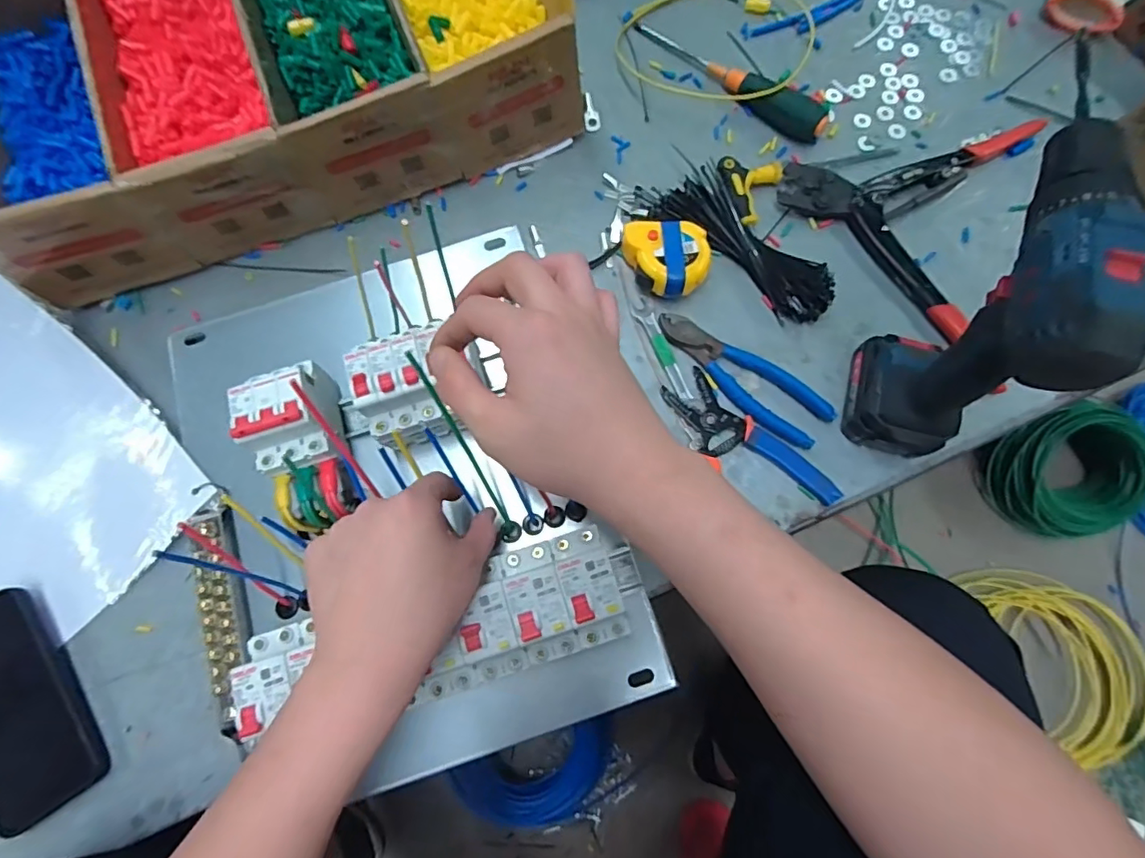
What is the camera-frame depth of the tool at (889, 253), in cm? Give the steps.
Edges: (777, 201), (1045, 122)
Real size across the line of sight: about 25.8 cm
Size in the image = sqrt((1045 - 777)^2 + (201 - 122)^2) = 279 px
Focal length: about 550 px
Depth = focal length * real size / size in the image = 550 * 25.8 / 279 = 50.9 cm
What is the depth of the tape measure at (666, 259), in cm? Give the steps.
Edges: (621, 254), (711, 254)
Real size across the line of sight: about 8.0 cm
Size in the image = 711 - 621 = 90 px
Depth = focal length * real size / size in the image = 550 * 8.0 / 90 = 48.9 cm
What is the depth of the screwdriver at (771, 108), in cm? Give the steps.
Edges: (634, 25), (822, 131)
Real size across the line of sight: about 21.5 cm
Size in the image = sqrt((822 - 634)^2 + (131 - 25)^2) = 216 px
Depth = focal length * real size / size in the image = 550 * 21.5 / 216 = 54.7 cm
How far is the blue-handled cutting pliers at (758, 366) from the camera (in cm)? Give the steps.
Edges: (659, 327), (812, 439)
Real size across the line of sight: about 16.1 cm
Size in the image = sqrt((812 - 659)^2 + (439 - 327)^2) = 190 px
Depth = focal length * real size / size in the image = 550 * 16.1 / 190 = 46.6 cm
